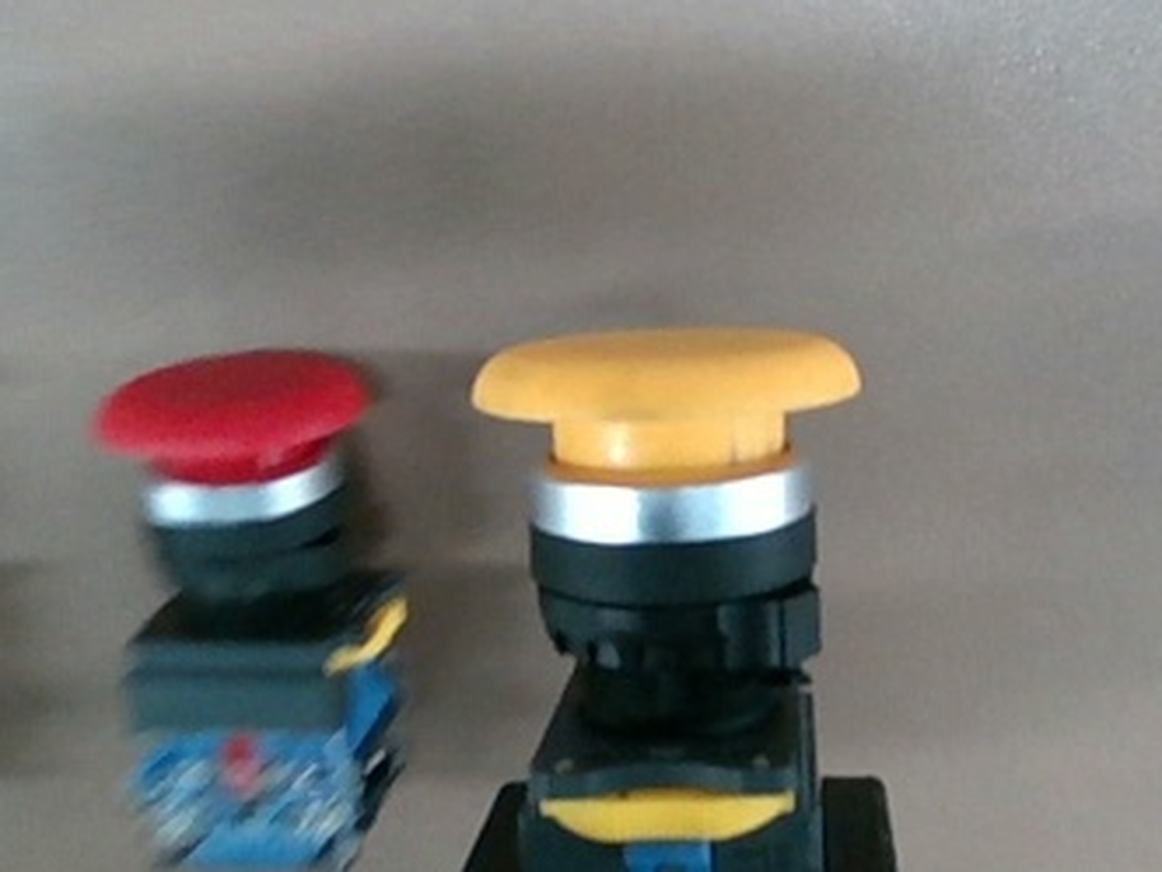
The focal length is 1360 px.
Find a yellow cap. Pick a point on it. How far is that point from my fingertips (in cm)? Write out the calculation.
Where the fingertips would meet: pixel (688, 852), depth ≈ 16.4 cm
Yellow cap: pixel (642, 404), depth ≈ 13.0 cm
Ahead = object depth − fingertip depth = 13.0 − 16.4 = -3.4 cm
Right of the fingertips ≈ -0.2 cm
Down from the fingertips ≈ -5.5 cm
Straight-line distance = √(ahead² + right² + down²) = √((-3.4)² + (-0.2)² + (-5.5)²) = 6.5 cm
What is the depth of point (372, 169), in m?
0.218
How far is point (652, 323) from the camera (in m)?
0.223
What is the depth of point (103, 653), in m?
0.238
